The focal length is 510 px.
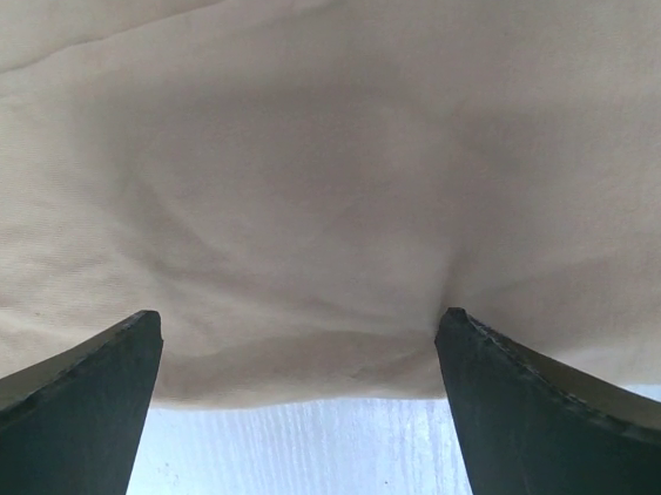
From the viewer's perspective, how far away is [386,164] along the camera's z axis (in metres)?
0.14

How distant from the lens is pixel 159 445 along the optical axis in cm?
20.0

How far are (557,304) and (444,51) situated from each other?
7.7 cm

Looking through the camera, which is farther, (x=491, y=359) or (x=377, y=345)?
(x=377, y=345)

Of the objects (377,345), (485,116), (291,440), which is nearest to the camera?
(485,116)

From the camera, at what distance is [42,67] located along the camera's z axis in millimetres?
141

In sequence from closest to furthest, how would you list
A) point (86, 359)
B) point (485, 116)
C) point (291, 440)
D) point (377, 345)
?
point (86, 359) < point (485, 116) < point (377, 345) < point (291, 440)

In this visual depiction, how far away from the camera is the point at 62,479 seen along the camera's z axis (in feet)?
0.28

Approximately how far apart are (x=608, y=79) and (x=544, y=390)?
3.15 inches

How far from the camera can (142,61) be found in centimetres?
13.8

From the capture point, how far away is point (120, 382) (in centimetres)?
11.1

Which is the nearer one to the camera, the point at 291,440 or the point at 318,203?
the point at 318,203

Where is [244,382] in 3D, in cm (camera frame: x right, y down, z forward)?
(-3.1, 4.8, 17.6)

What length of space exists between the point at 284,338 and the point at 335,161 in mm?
62

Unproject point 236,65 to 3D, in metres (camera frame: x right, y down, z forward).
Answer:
(-0.026, -0.049, 0.134)

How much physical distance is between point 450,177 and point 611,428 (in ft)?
0.27

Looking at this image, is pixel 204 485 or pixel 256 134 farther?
pixel 204 485

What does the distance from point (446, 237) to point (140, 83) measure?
9.7cm

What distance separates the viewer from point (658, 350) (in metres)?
0.15

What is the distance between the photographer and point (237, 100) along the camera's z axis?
138mm

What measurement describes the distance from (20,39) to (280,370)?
129mm

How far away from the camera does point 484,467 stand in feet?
0.37

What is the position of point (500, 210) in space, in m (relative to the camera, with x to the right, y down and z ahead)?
(0.046, -0.010, 0.139)
